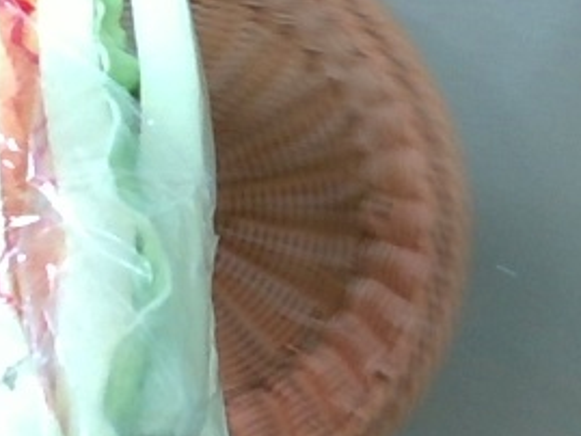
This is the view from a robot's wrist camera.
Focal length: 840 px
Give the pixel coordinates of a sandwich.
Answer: 76,294
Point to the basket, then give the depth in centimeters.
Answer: 346,206, 41 centimeters
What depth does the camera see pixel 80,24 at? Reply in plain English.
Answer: It's 15 centimeters away.
